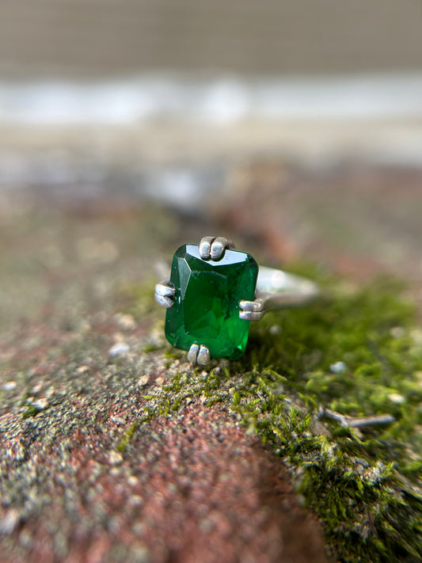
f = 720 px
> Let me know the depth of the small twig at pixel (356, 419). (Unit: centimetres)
7.2
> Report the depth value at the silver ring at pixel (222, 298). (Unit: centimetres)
7.1
